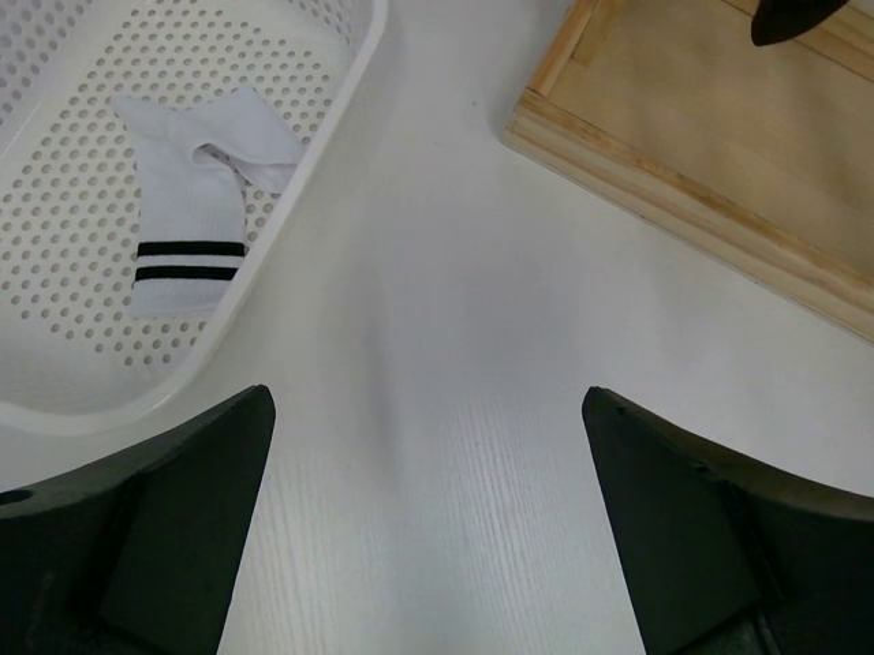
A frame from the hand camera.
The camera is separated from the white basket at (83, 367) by 347 mm.
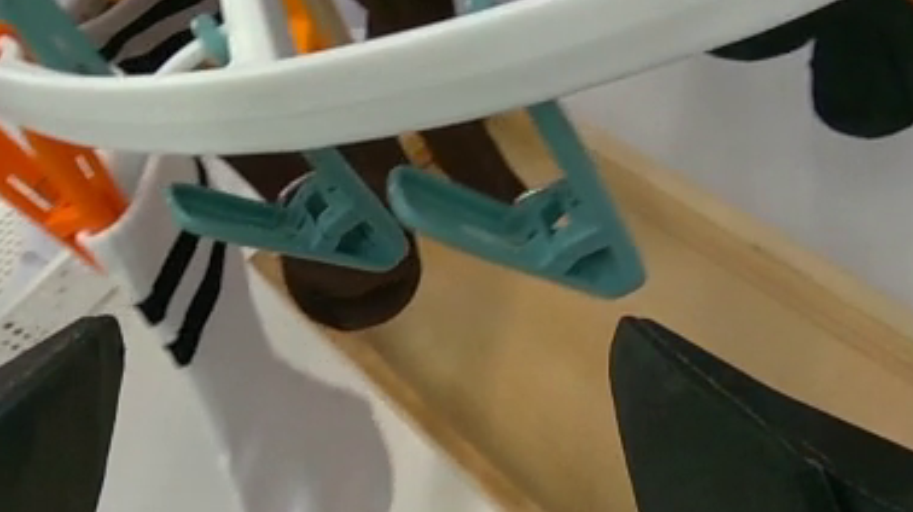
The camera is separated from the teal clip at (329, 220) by 198 mm.
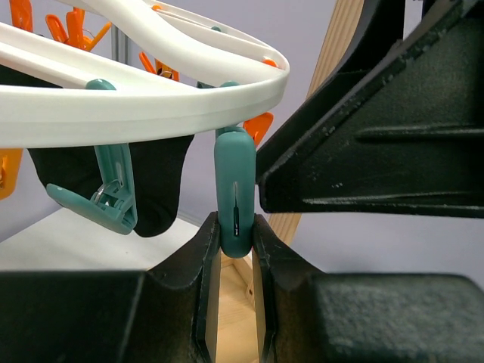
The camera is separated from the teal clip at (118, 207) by 131 mm.
